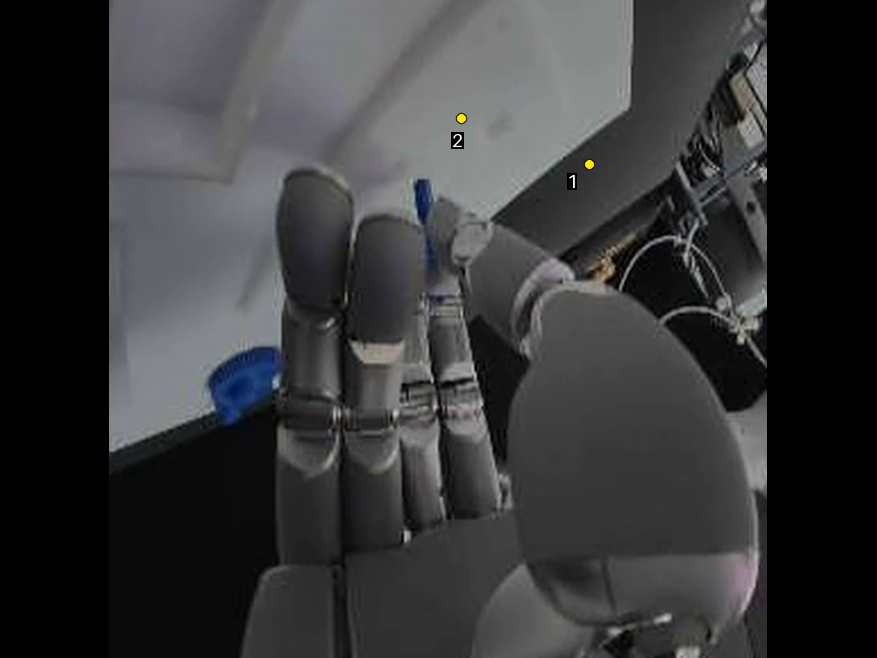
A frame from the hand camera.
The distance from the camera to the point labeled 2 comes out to 12.2 cm.
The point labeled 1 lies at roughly 24.0 cm from the camera.
